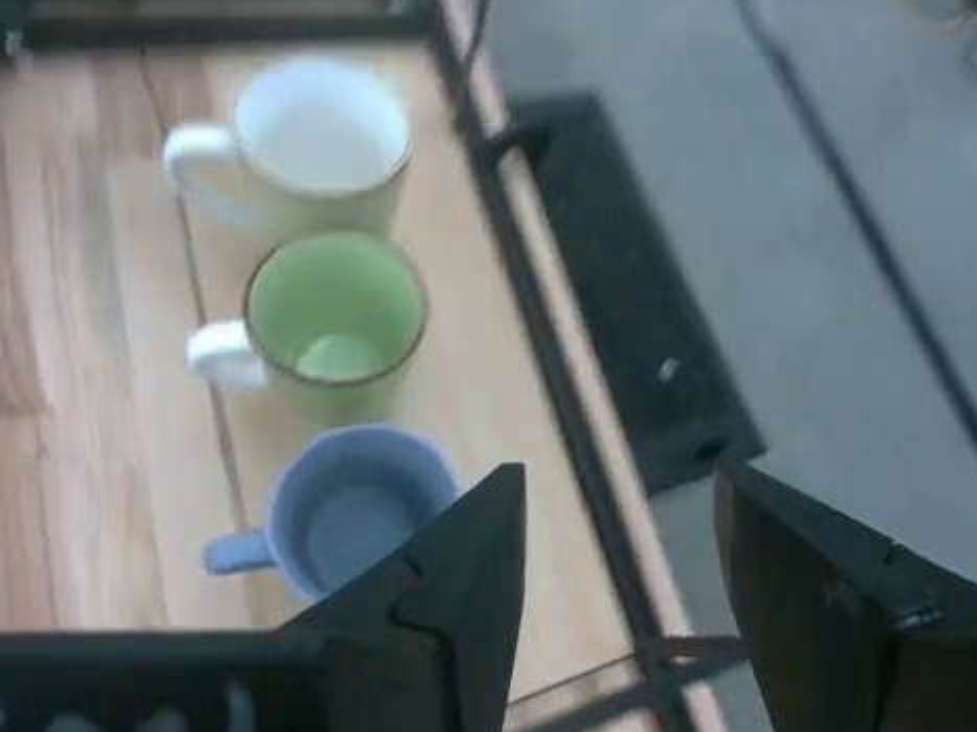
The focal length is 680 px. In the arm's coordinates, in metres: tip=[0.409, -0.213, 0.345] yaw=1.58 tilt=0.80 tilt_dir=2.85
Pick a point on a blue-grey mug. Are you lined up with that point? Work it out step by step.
Blue-grey mug: pixel (369, 484)
Where the gripper would land, going straight down: (405, 608)
Gap right in the image ≈ -0.030 m
Gap up in the image ≈ 0.066 m
Image right, in the arm's axes = (cos(yaw), sin(yaw)) = (cos(1.58), sin(1.58)) = (-0.009, 1.000)
Image up, in the arm's axes = (-sin(yaw), cos(yaw)) = (-1.000, -0.009)
Move = gap right · image right + gap up · image up = -0.030 · (-0.009, 1.000) + 0.066 · (-1.000, -0.009) = (-0.066, -0.031) m
Target = tip + move = (0.409, -0.213) + (-0.066, -0.031) = (0.343, -0.244) m
Length of the move = √((-0.066)² + (-0.031)²) = 0.073 m
Lined up (within 0.02 m)? 0.073 ≥ 0.02, so no
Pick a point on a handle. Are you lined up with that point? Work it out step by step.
Handle: pixel (220, 354)
Where the gripper would land, going straight down: (405, 608)
Gap right in the image ≈ -0.113 m
Gap up in the image ≈ 0.116 m
Image right, in the arm's axes = (cos(yaw), sin(yaw)) = (cos(1.58), sin(1.58)) = (-0.009, 1.000)
Image up, in the arm's axes = (-sin(yaw), cos(yaw)) = (-1.000, -0.009)
Move = gap right · image right + gap up · image up = -0.113 · (-0.009, 1.000) + 0.116 · (-1.000, -0.009) = (-0.115, -0.114) m
Target = tip + move = (0.409, -0.213) + (-0.115, -0.114) = (0.294, -0.327) m
Length of the move = √((-0.115)² + (-0.114)²) = 0.162 m
Lined up (within 0.02 m)? 0.162 ≥ 0.02, so no
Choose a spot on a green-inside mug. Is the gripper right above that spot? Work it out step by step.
Green-inside mug: pixel (323, 337)
Where the gripper would land, going straight down: (405, 608)
Gap right in the image ≈ -0.065 m
Gap up in the image ≈ 0.139 m
Image right, in the arm's axes = (cos(yaw), sin(yaw)) = (cos(1.58), sin(1.58)) = (-0.009, 1.000)
Image up, in the arm's axes = (-sin(yaw), cos(yaw)) = (-1.000, -0.009)
Move = gap right · image right + gap up · image up = -0.065 · (-0.009, 1.000) + 0.139 · (-1.000, -0.009) = (-0.138, -0.066) m
Target = tip + move = (0.409, -0.213) + (-0.138, -0.066) = (0.271, -0.279) m
Length of the move = √((-0.138)² + (-0.066)²) = 0.153 m
Lined up (within 0.02 m)? 0.153 ≥ 0.02, so no
